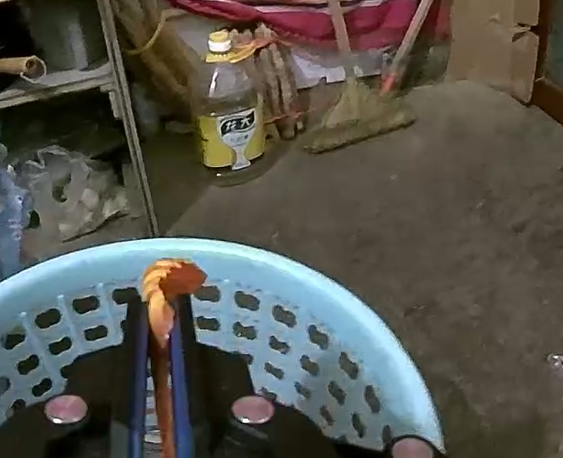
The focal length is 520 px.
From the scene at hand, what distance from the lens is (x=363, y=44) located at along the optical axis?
1.370 m

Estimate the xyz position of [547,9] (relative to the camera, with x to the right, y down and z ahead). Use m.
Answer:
(0.800, -0.577, 1.244)

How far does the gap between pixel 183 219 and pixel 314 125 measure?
43.9cm

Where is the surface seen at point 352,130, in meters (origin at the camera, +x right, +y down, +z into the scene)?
(0.185, -0.244, 1.291)

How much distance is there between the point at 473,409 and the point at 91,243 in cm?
80.3

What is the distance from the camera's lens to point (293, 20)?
126.7cm

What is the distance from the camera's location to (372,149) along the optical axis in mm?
1276

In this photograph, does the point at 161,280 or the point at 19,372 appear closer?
the point at 161,280

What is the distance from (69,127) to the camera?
101.7 centimetres

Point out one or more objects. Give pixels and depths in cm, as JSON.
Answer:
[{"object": "broom", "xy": [355, 102], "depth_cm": 130.6}, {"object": "oil bottle", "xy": [234, 127], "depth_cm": 109.5}, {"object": "orange snack wrapper", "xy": [167, 287], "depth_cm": 12.0}, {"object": "basket", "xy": [3, 320], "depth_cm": 24.4}]

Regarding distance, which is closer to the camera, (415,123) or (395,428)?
(395,428)

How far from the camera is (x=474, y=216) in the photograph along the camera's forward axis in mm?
1092

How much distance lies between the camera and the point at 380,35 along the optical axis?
1.380 meters

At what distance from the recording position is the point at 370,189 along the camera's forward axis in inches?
45.80

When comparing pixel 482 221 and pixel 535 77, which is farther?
pixel 535 77

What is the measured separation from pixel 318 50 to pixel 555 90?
726mm

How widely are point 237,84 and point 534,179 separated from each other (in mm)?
769

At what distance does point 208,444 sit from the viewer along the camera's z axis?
0.259ft
